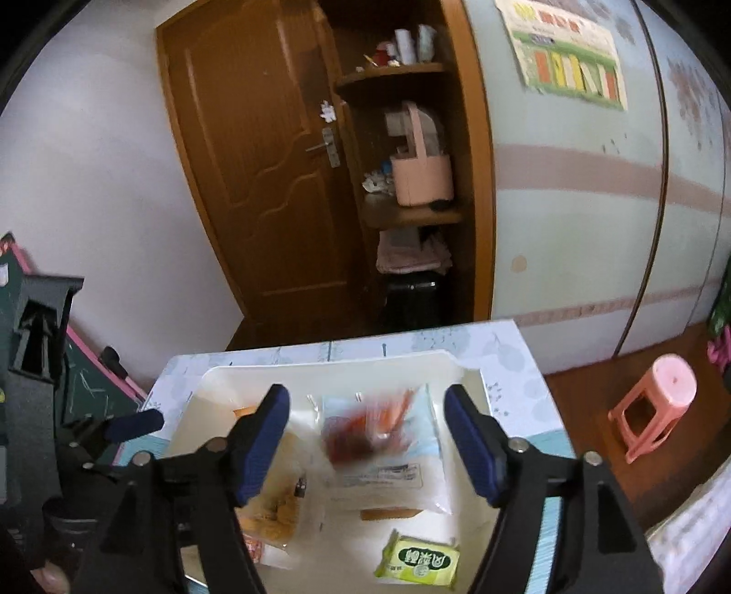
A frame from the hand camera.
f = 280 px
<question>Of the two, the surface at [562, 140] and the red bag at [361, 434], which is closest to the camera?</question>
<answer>The red bag at [361, 434].</answer>
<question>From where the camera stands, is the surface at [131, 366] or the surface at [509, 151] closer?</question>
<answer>The surface at [509, 151].</answer>
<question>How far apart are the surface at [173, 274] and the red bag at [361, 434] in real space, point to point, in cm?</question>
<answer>127.8 cm.</answer>
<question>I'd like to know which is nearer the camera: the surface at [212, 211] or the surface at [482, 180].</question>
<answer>The surface at [482, 180].</answer>
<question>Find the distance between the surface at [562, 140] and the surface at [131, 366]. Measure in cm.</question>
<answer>159.9 cm.</answer>
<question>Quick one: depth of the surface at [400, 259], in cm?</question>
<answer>102.5 cm.</answer>
